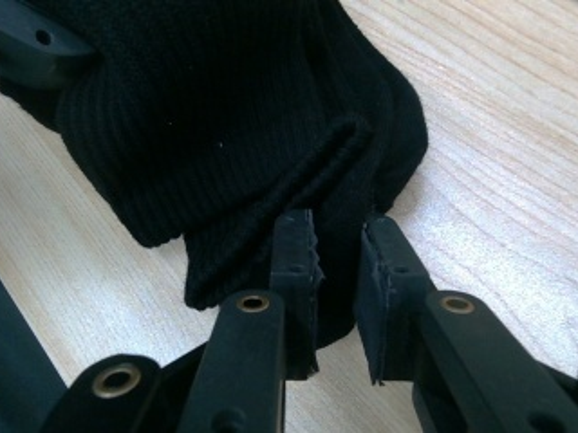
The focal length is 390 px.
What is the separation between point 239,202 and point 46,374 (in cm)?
12.2

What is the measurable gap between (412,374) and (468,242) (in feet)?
0.208

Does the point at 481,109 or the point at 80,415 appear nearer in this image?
the point at 80,415

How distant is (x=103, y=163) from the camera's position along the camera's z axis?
0.098 m

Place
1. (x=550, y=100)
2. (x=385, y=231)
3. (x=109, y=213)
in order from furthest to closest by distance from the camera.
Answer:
(x=109, y=213) → (x=550, y=100) → (x=385, y=231)

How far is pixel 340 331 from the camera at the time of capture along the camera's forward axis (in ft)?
0.329

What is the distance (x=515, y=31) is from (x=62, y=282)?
192mm

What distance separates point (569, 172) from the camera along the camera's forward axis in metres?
0.115

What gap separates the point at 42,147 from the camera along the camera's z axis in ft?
0.591

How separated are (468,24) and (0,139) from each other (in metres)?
0.209

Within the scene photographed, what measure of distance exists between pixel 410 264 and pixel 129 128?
7.2cm

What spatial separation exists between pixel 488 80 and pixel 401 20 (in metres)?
0.039

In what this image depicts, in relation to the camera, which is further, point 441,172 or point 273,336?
point 441,172

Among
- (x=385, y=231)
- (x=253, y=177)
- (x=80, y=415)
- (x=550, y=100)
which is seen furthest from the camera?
(x=550, y=100)

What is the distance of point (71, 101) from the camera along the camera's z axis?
92mm

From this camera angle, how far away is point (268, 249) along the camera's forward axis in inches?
3.85

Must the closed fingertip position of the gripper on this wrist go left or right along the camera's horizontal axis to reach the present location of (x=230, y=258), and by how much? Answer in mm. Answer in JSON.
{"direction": "left", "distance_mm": 26}

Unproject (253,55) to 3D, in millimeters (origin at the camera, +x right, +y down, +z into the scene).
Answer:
(-9, -42, 101)

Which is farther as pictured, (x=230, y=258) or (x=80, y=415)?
(x=230, y=258)

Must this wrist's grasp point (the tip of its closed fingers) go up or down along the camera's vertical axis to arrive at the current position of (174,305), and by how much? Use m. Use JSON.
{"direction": "down", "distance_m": 0.026}

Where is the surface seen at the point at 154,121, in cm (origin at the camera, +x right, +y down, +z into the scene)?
(-3.3, -2.3, 9.7)

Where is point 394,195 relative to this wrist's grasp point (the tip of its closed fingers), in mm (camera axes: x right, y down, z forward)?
(21, -13, 9)

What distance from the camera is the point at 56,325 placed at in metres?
0.155

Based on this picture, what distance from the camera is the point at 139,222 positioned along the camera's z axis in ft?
0.373

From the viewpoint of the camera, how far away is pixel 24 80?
0.089 m

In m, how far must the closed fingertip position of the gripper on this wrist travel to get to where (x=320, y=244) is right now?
0.020

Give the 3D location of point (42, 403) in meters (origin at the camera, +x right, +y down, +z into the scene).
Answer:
(-0.098, 0.074, 0.157)
